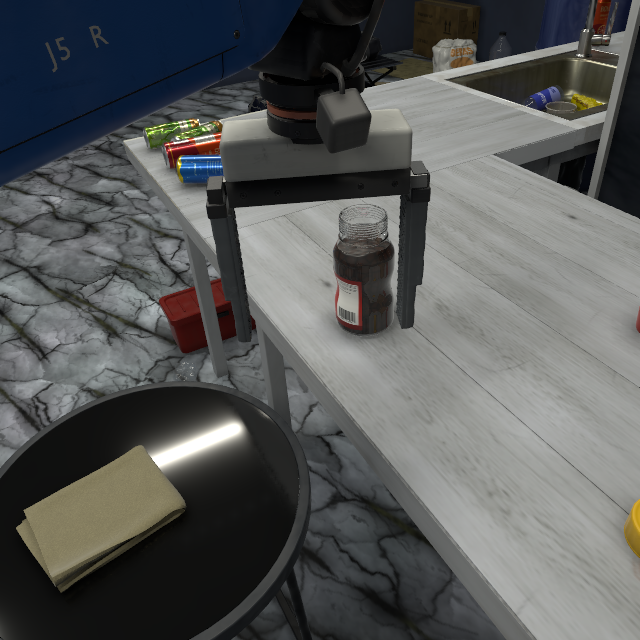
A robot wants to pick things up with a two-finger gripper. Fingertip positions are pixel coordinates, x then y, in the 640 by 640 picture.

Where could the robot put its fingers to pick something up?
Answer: [[330, 240], [397, 238]]

